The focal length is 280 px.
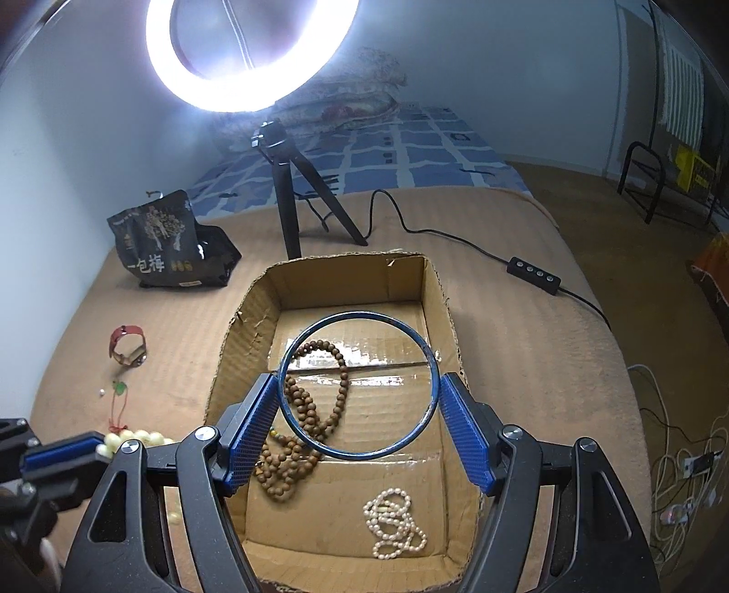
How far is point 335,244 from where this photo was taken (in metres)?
0.390

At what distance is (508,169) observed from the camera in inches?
20.96

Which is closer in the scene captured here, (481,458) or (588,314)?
(481,458)

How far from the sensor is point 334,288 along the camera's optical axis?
0.286 metres

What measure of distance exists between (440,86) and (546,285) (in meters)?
1.359

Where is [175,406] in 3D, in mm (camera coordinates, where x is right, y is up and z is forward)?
(-202, -113, 244)

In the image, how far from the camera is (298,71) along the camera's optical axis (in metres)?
0.182

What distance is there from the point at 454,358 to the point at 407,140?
771mm

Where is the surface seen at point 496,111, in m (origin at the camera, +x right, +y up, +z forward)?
(0.742, 1.033, 1.115)

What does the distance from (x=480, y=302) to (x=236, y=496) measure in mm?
295

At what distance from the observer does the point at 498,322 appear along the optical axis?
26.1 centimetres

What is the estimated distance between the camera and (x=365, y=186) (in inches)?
20.70

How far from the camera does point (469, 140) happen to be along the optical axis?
711 mm

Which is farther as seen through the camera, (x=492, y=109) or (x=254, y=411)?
(x=492, y=109)

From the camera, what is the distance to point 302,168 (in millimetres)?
289

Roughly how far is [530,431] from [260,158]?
99.4cm

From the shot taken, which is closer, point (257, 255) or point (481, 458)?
point (481, 458)

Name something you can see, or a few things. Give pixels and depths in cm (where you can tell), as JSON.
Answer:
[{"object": "white pearl strand", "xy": [394, 525]}, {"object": "box", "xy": [438, 292], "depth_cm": 22.6}, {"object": "thin blue bangle", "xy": [359, 386]}, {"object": "long brown wooden bead string", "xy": [312, 420]}]
